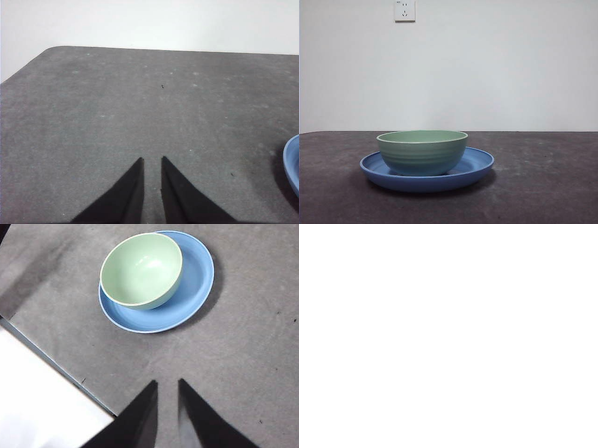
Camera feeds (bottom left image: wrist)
How far is the blue plate located at (197, 278) from me, looking through this camera? Report lengths in m. No need to be exact. approx. 0.43 m
Can you tell how far the green bowl located at (142, 270) is from the camera? Report lengths in m. No need to be exact. approx. 0.47 m
Which one is more distant from the lens: the surface at (3, 275) or the surface at (166, 325)? the surface at (3, 275)
